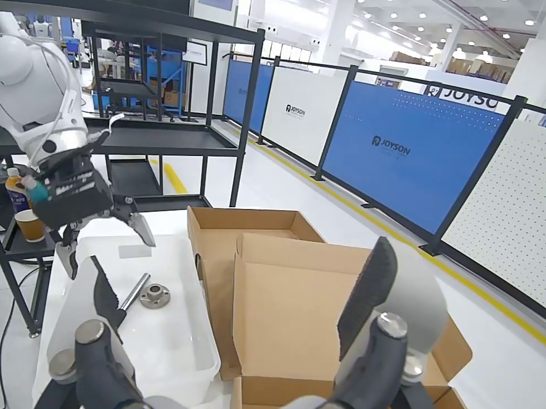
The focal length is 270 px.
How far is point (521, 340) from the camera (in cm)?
128.6
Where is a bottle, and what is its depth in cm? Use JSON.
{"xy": [17, 195], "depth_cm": 99.8}
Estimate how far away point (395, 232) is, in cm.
210.0
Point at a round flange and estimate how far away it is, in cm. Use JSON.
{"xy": [156, 295], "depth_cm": 46.9}
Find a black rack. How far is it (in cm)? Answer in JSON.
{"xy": [146, 137], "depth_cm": 94.1}
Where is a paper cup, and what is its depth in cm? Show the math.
Pixel: (29, 223)
Opposite edges: (23, 210), (39, 240)
Span in pixels = sqrt((39 - 23)**2 + (240 - 210)**2) = 34 px
Actual span ~ 13.3 cm
Depth = focal length * actual span / span in pixels = 270 * 13.3 / 34 = 105.6 cm
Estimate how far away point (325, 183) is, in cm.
284.9
